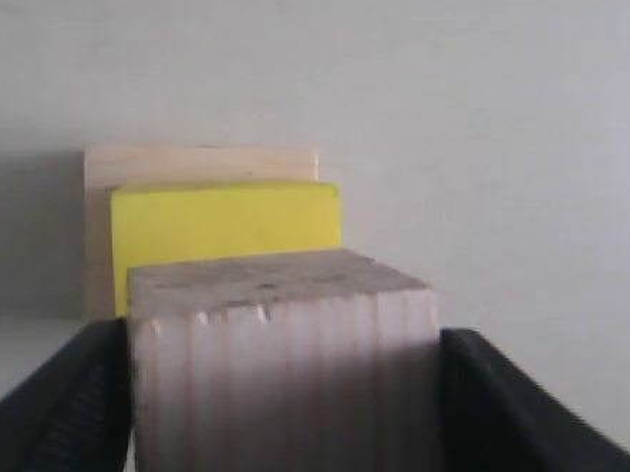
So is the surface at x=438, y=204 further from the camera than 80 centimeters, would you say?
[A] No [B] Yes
A
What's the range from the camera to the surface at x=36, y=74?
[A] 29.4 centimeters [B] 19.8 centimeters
A
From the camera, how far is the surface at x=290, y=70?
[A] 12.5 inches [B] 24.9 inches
A
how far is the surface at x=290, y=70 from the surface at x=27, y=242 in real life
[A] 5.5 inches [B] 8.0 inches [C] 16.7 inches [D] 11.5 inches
A
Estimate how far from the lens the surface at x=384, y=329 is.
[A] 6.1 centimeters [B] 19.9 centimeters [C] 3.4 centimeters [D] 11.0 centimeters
D
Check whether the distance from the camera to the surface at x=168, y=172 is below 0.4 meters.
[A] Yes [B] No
A
